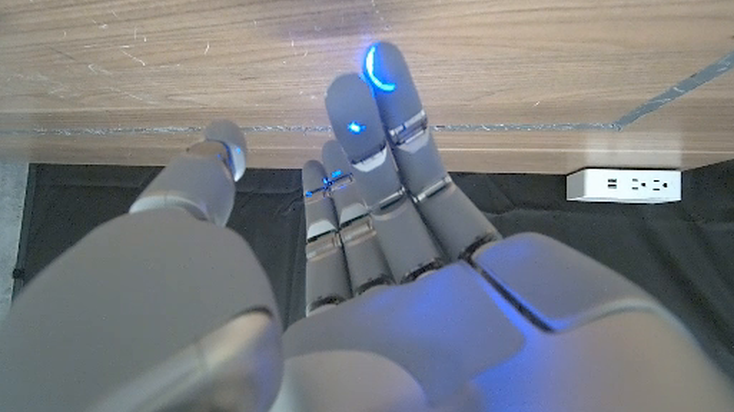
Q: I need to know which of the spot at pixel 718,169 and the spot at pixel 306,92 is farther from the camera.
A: The spot at pixel 718,169.
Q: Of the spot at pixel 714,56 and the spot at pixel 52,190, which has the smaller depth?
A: The spot at pixel 714,56.
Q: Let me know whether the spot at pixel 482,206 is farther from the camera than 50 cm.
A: Yes.
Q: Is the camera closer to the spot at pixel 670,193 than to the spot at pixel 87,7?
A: No.
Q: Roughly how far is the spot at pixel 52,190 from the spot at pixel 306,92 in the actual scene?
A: 91.4 cm.
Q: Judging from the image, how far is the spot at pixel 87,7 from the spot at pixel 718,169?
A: 78.5 cm.
